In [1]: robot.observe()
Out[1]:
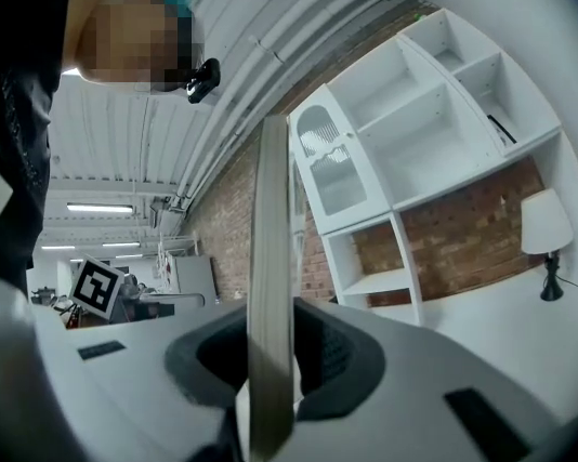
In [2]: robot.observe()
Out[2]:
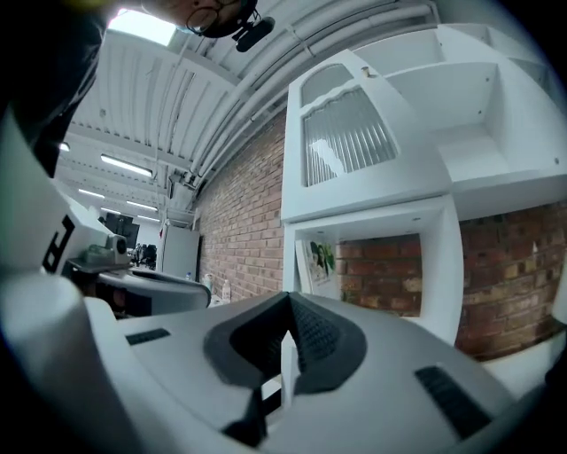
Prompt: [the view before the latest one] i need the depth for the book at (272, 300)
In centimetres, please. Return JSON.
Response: {"result_cm": 7.0}

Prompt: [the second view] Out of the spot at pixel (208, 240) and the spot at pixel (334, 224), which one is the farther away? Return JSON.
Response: {"result": "spot at pixel (208, 240)"}

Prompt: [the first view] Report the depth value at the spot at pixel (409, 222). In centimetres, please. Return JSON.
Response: {"result_cm": 70.0}

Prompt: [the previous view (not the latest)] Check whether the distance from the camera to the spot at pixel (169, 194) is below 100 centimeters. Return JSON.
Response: {"result": false}

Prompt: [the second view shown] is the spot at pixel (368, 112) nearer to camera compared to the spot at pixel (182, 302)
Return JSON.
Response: {"result": false}

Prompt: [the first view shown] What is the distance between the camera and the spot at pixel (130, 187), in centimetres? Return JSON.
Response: {"result_cm": 196.0}

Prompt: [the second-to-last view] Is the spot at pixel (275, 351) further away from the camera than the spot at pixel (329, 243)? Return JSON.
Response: {"result": false}

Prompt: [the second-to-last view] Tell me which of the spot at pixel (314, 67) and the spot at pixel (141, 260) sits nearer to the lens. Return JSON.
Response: {"result": "spot at pixel (314, 67)"}

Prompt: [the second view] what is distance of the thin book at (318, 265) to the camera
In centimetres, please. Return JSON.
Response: {"result_cm": 27.3}

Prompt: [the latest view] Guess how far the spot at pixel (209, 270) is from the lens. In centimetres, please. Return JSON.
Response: {"result_cm": 144.7}

